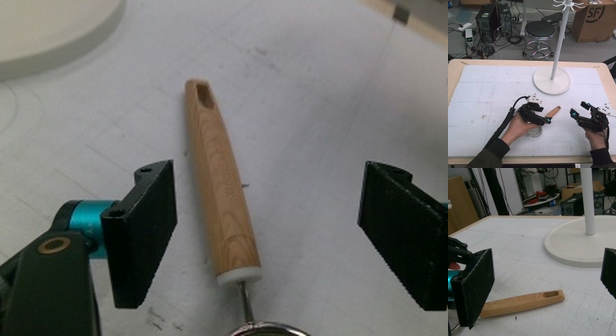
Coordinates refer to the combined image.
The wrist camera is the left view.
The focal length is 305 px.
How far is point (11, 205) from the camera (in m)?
0.132
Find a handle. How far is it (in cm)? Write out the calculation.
Location: (223, 189)
Edge pixels: (198, 184), (239, 175)
Size in the image = sqrt((239 - 198)^2 + (184 - 175)^2) = 42 px
Real size: about 2.0 cm
Depth = focal length * real size / size in the image = 305 * 2.0 / 42 = 14.5 cm
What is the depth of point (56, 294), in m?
0.051
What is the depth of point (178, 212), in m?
0.150
